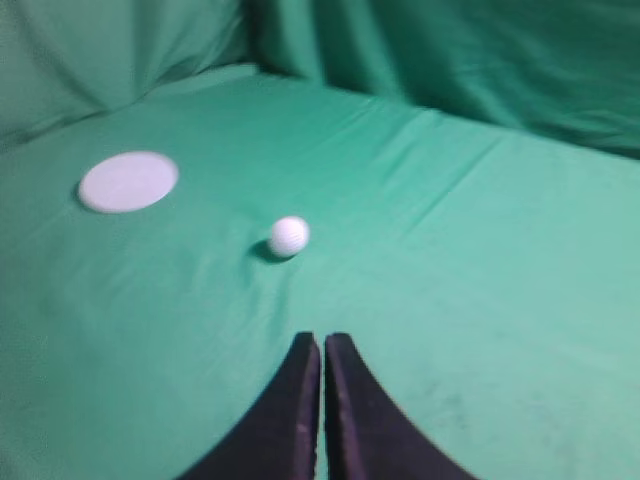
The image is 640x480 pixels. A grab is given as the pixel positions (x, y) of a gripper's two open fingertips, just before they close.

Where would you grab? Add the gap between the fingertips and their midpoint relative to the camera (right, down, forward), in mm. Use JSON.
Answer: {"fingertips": [[260, 253], [317, 244]], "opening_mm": 60, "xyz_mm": [-35, 28, 520]}

